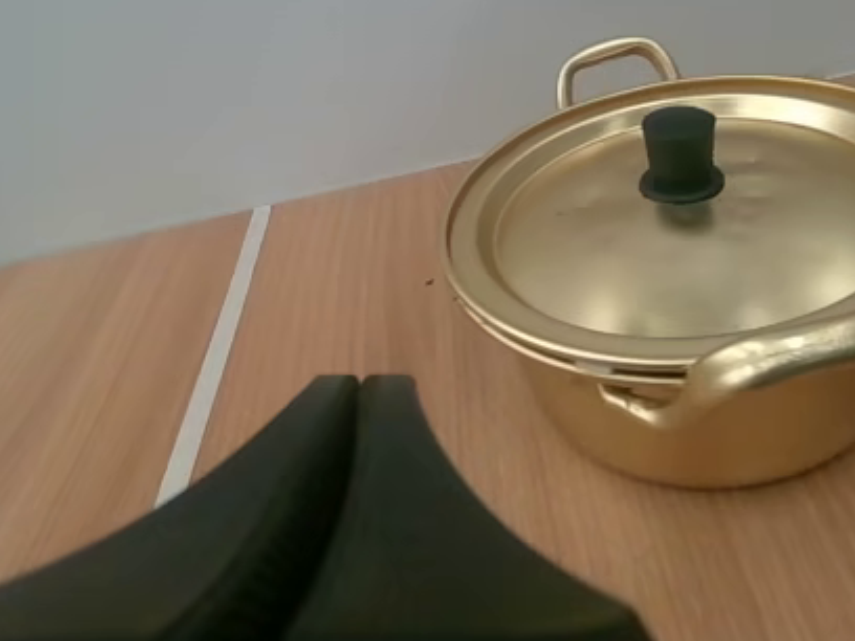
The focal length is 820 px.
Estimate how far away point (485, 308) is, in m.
0.253
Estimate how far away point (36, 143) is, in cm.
48.1
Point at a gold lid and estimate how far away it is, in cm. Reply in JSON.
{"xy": [843, 212], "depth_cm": 24.5}
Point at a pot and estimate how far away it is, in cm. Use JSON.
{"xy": [709, 260], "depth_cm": 24.1}
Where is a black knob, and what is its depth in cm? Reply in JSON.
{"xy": [680, 133], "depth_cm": 25.8}
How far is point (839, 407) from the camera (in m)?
0.233
